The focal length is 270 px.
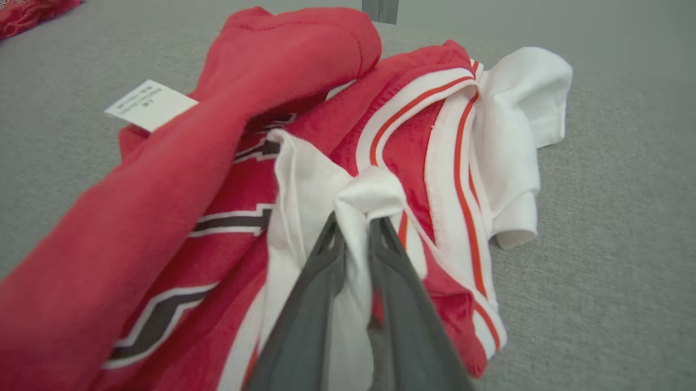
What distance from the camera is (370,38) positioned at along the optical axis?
129mm

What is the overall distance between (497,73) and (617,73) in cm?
18.5

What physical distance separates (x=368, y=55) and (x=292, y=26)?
38 millimetres

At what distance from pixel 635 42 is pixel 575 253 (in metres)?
0.566

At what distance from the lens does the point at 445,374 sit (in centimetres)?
5.0

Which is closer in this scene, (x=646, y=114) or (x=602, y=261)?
(x=602, y=261)

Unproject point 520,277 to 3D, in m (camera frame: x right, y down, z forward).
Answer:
(0.081, 0.040, 0.125)

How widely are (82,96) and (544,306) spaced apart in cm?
34.5

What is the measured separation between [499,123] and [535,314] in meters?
0.093

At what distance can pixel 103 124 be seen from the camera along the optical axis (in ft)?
0.617

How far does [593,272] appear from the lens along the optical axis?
0.127 metres

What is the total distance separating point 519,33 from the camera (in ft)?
1.605

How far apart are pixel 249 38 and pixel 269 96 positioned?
0.140ft

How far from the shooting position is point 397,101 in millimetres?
149

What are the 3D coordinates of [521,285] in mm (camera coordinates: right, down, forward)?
(80, 43, 123)

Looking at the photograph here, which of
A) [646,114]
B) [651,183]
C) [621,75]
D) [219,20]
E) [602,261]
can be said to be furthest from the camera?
[219,20]

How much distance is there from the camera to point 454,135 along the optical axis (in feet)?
0.488

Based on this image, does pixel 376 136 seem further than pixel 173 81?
No

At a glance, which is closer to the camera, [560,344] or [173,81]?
[560,344]

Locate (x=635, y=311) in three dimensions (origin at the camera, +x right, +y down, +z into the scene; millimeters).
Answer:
(132, 54, 117)

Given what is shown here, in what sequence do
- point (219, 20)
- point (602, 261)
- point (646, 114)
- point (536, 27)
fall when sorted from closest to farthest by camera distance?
point (602, 261)
point (646, 114)
point (219, 20)
point (536, 27)

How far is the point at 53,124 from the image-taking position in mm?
192

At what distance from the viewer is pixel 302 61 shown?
0.109m
